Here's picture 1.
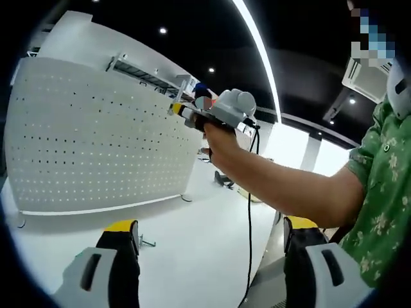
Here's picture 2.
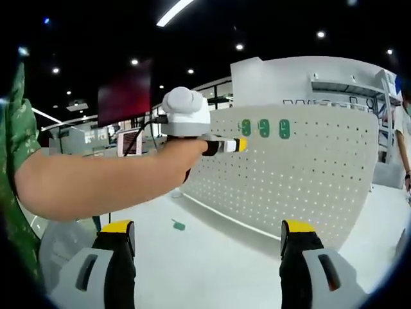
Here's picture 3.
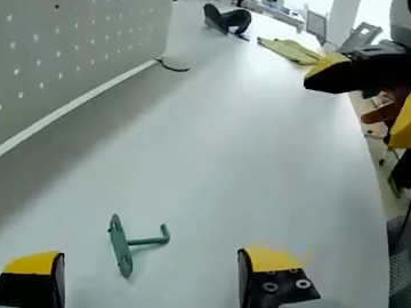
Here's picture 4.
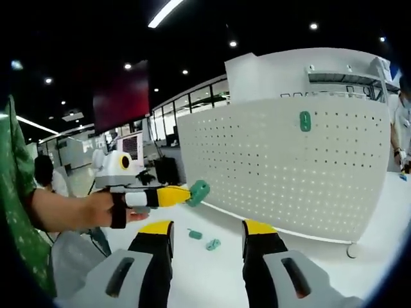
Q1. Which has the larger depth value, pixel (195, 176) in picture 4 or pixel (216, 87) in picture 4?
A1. Pixel (216, 87) in picture 4, it's more distant.

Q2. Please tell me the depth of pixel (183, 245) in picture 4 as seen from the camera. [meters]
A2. Around 0.34 m.

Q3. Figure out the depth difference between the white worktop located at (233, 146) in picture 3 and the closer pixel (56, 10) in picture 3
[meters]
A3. Something like 0.11 m.

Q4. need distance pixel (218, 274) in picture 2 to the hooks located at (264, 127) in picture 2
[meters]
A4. Straight line: 0.37 m.

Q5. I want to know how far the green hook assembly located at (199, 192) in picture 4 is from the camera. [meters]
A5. Estimated at 0.19 m.

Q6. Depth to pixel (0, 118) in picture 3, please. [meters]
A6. Depth: 0.16 m.

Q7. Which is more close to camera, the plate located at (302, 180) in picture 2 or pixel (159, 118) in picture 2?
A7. Pixel (159, 118) in picture 2 is nearer.

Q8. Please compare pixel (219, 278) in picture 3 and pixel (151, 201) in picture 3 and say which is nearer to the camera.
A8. Pixel (219, 278) in picture 3 is nearer the lens.

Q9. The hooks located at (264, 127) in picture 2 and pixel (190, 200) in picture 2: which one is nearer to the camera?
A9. The hooks located at (264, 127) in picture 2 sits closer.

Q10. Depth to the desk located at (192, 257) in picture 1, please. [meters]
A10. Estimated at 0.28 m.

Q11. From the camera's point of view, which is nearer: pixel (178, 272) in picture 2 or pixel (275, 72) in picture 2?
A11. Pixel (178, 272) in picture 2 is the nearer one.

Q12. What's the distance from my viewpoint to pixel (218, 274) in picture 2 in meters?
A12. Pixel (218, 274) in picture 2 sits about 0.23 m away.

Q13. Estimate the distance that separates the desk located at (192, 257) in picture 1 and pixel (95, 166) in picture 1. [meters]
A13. It comes to 0.34 m.

